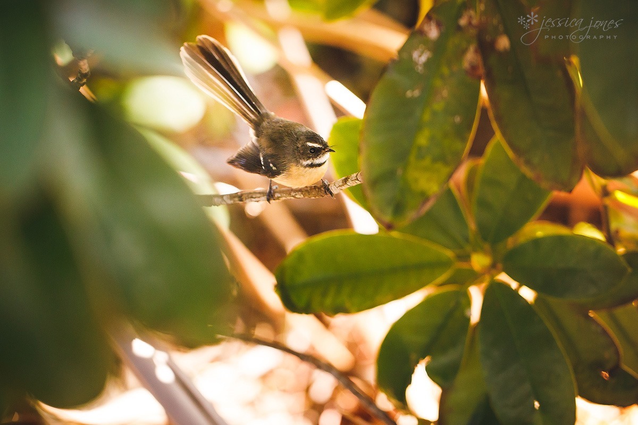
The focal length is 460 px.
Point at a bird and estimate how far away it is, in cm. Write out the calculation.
Pixel: (267, 128)
Endpoints: (187, 42), (330, 194)
Size in the image = √((330 − 187)² + (194 − 42)²) = 209 px
True size ≈ 14.9 cm
Distance from the camera = focal length × true size ÷ size in the image = 460 × 14.9 ÷ 209 = 32.8 cm
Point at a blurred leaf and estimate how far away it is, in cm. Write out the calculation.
Pixel: (137, 224)
Endpoints: (58, 100), (213, 339)
Size in the image = √((213 − 58)² + (339 − 100)²) = 285 px
True size ≈ 10.6 cm
Distance from the camera = focal length × true size ÷ size in the image = 460 × 10.6 ÷ 285 = 17.1 cm
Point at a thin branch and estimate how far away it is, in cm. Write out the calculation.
Pixel: (282, 192)
Endpoints: (201, 203), (362, 181)
Size in the image = √((362 − 201)² + (203 − 181)²) = 162 px
True size ≈ 11.0 cm
Distance from the camera = focal length × true size ÷ size in the image = 460 × 11.0 ÷ 162 = 31.2 cm
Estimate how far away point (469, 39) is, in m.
0.234
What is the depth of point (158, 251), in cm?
16.8
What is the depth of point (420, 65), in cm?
23.5
